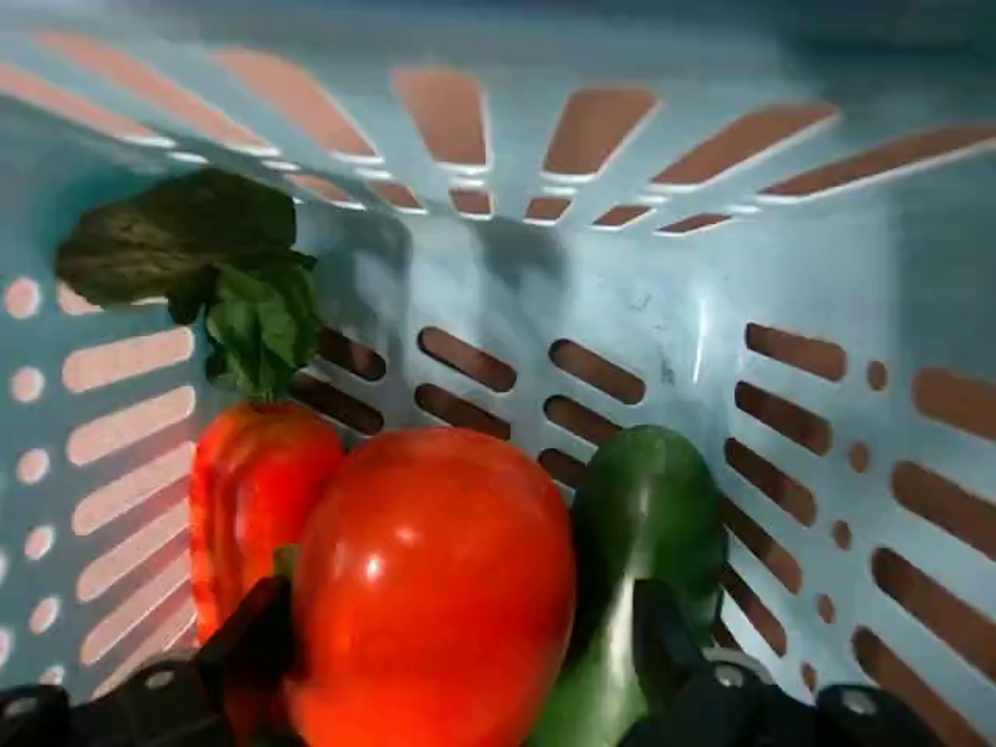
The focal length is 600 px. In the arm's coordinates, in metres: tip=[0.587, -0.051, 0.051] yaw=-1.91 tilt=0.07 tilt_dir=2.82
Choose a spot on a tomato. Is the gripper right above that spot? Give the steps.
Tomato: pixel (428, 592)
Spot straight below the gripper: (466, 587)
Offset right in the image ≈ -0.006 m
Offset up in the image ≈ 0.015 m
Image right, in the arm's axes = (cos(yaw), sin(yaw)) = (cos(-1.91), sin(-1.91)) = (-0.333, -0.943)
Image up, in the arm's axes = (-sin(yaw), cos(yaw)) = (0.943, -0.333)
Move = offset right · image right + offset up · image up = -0.006 · (-0.333, -0.943) + 0.015 · (0.943, -0.333) = (0.016, 0.001) m
New position = tip + move = (0.587, -0.051) + (0.016, 0.001) = (0.603, -0.050) m
Length of the move = √(0.016² + 0.001²) = 0.016 m
Lined up (within 0.02 m)? 0.016 < 0.02, so yes
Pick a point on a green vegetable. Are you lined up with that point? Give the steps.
Green vegetable: pixel (648, 528)
Spot straight below the gripper: (466, 587)
Offset right in the image ≈ 0.049 m
Offset up in the image ≈ 0.012 m
Image right, in the arm's axes = (cos(yaw), sin(yaw)) = (cos(-1.91), sin(-1.91)) = (-0.333, -0.943)
Image up, in the arm's axes = (-sin(yaw), cos(yaw)) = (0.943, -0.333)
Move = offset right · image right + offset up · image up = 0.049 · (-0.333, -0.943) + 0.012 · (0.943, -0.333) = (-0.005, -0.050) m
New position = tip + move = (0.587, -0.051) + (-0.005, -0.050) = (0.582, -0.101) m
Length of the move = √((-0.005)² + (-0.050)²) = 0.050 m
Lined up (within 0.02 m)? 0.050 ≥ 0.02, so no
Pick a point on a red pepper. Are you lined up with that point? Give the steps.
Red pepper: pixel (248, 481)
Spot straight below the gripper: (466, 587)
Offset right in the image ≈ -0.056 m
Offset up in the image ≈ 0.028 m
Image right, in the arm's axes = (cos(yaw), sin(yaw)) = (cos(-1.91), sin(-1.91)) = (-0.333, -0.943)
Image up, in the arm's axes = (-sin(yaw), cos(yaw)) = (0.943, -0.333)
Move = offset right · image right + offset up · image up = -0.056 · (-0.333, -0.943) + 0.028 · (0.943, -0.333) = (0.045, 0.043) m
New position = tip + move = (0.587, -0.051) + (0.045, 0.043) = (0.632, -0.008) m
Length of the move = √(0.045² + 0.043²) = 0.062 m
Lined up (within 0.02 m)? 0.062 ≥ 0.02, so no
